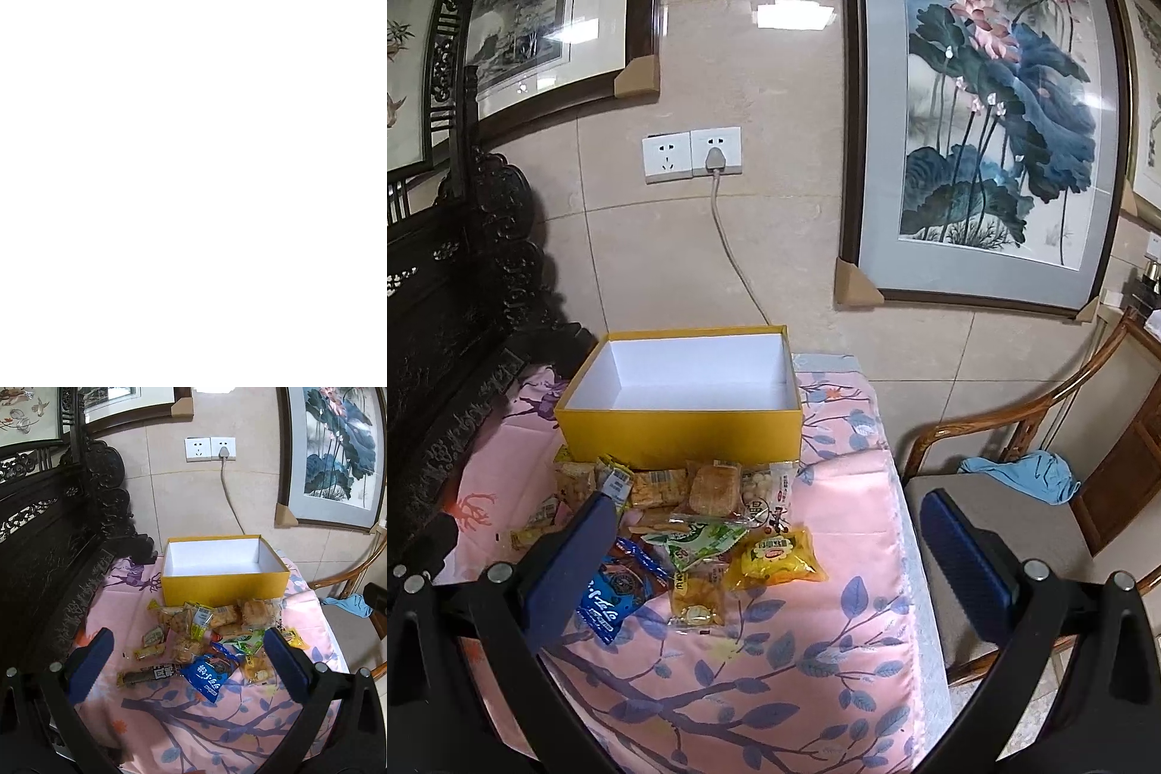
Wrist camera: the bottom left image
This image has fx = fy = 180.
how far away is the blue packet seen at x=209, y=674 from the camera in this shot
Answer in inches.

12.1 inches

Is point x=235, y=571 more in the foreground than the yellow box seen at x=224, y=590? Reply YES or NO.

NO

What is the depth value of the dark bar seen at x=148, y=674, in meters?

0.333 meters

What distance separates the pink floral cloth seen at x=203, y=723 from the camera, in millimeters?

268 millimeters

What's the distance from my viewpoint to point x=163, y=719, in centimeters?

27.3 centimeters

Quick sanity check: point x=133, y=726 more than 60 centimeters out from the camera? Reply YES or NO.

NO

